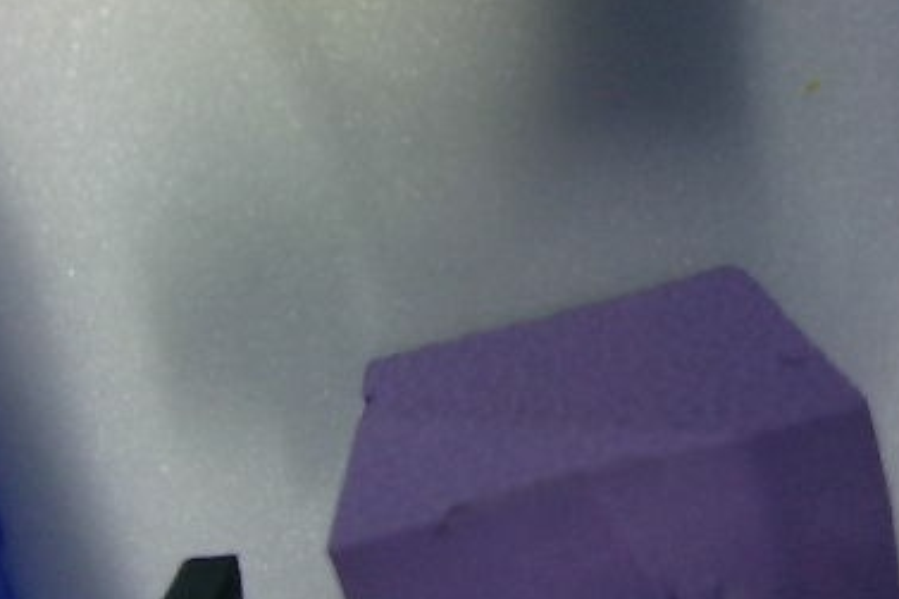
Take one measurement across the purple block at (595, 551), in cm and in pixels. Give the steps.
True size ≈ 6.4 cm
Opposite edges: (347, 596), (887, 500)
Size in pixels = √((887 - 347)² + (596 - 500)²) = 548 px
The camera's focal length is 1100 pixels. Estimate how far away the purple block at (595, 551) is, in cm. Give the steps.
Distance = focal length × true size / size in pixels = 1100 × 6.4 / 548 = 12.8 cm
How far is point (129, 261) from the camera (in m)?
0.17
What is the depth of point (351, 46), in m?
0.16
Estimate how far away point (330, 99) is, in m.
0.17
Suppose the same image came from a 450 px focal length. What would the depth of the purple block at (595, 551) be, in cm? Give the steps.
Distance = focal length × true size / size in pixels = 450 × 6.4 / 548 = 5.3 cm
